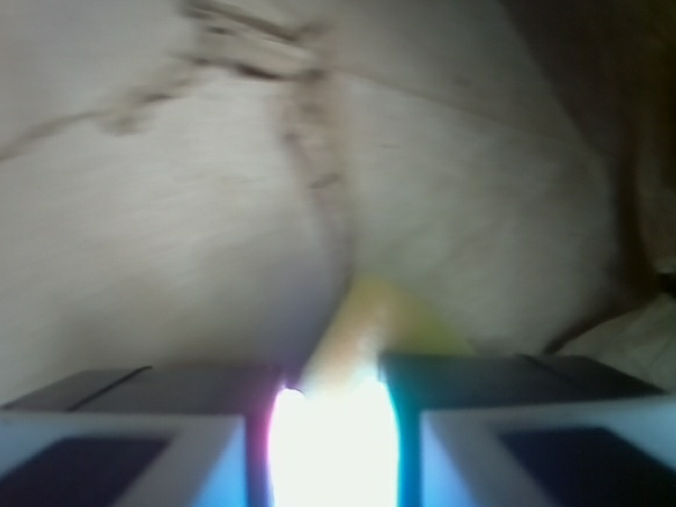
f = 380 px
1. What distance separates the surface at column 279, row 287 from the camera?
Options: 2.3 centimetres | 1.3 centimetres | 7.1 centimetres | 4.1 centimetres
7.1 centimetres
2. Distance between the sponge near column 360, row 325 and the surface at column 279, row 287 please
Options: 1.7 centimetres | 3.4 centimetres
1.7 centimetres
3. What's the distance between the surface at column 107, row 159 and the surface at column 522, row 88?
Options: 1.9 centimetres | 1.0 centimetres | 4.0 centimetres | 8.0 centimetres
8.0 centimetres
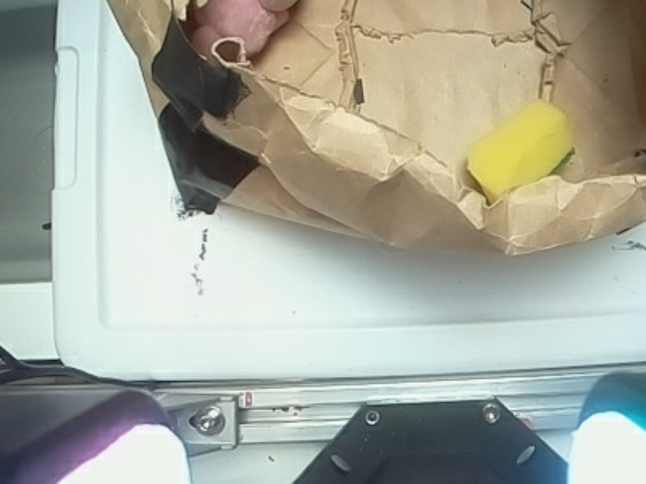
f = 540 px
4. What distance separates the surface at column 281, row 463 from the camera?
Options: 234.3 centimetres | 27.9 centimetres | 115.3 centimetres | 56.7 centimetres
27.9 centimetres
5. Distance between the surface at column 202, row 365 and the sponge near column 520, row 147 please
Options: 34.4 centimetres | 19.6 centimetres | 60.3 centimetres
19.6 centimetres
6. What's the distance between the surface at column 352, row 275 and the surface at column 173, row 344?
Options: 10.2 centimetres | 17.7 centimetres | 5.8 centimetres
10.2 centimetres
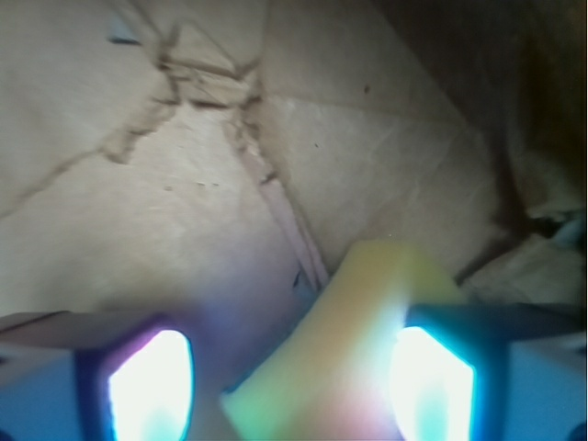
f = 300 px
7. What distance separates the surface at column 14, row 256 from the camera?
Options: 25.4 centimetres | 13.4 centimetres | 3.7 centimetres | 7.1 centimetres
7.1 centimetres
8. Distance between the surface at column 233, row 225 and the surface at column 14, row 256 please
Options: 5.6 centimetres | 3.0 centimetres
5.6 centimetres
9. What's the distance between the surface at column 555, row 108 and the surface at column 17, row 144?
Options: 12.8 centimetres | 6.2 centimetres
12.8 centimetres
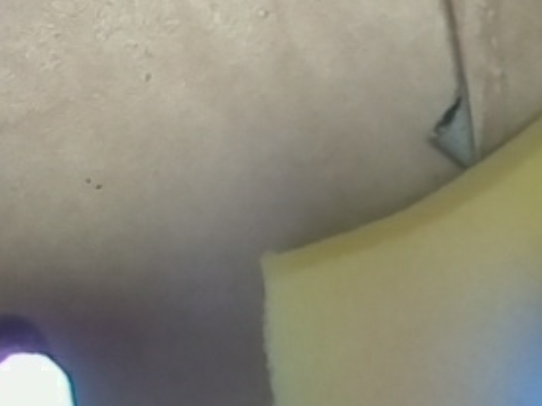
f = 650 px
10. What distance separates the surface at column 211, row 73 from the camera?
Options: 9.1 centimetres | 5.3 centimetres
9.1 centimetres
11. Distance between the surface at column 111, row 383 and the surface at column 194, row 48 please
Options: 5.0 centimetres | 0.7 centimetres | 1.3 centimetres | 2.6 centimetres
5.0 centimetres
12. What's the distance between the surface at column 211, row 73 and the surface at column 131, row 46?
Options: 1.2 centimetres | 2.5 centimetres
1.2 centimetres
